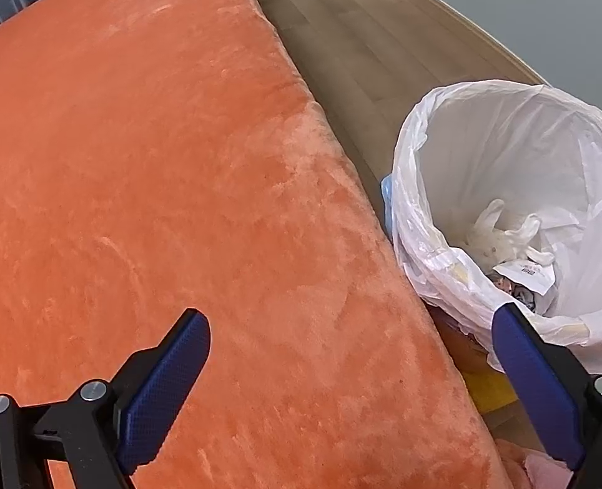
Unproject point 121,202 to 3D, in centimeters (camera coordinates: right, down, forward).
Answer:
(-17.9, -3.7, 35.1)

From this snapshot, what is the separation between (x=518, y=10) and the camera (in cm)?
85.6

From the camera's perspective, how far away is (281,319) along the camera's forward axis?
26.3 centimetres

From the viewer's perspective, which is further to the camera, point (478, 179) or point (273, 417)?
point (478, 179)

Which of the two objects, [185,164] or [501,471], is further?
[185,164]

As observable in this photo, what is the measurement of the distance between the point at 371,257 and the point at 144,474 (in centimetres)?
23.4

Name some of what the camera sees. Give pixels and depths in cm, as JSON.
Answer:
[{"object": "orange plush blanket", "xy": [96, 201], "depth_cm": 36.0}]

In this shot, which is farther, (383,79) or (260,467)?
(383,79)

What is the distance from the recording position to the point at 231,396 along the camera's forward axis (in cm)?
23.9

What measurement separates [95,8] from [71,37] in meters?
0.14

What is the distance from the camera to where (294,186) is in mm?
322

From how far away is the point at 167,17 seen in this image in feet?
1.83

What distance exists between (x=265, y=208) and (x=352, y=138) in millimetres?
741

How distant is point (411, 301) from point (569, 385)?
19.9 cm

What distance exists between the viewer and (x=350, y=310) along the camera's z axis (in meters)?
0.26

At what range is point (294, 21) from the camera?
4.530 feet

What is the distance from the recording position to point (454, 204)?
428 millimetres

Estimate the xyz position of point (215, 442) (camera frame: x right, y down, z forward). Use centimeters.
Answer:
(-5.9, 13.0, 22.5)
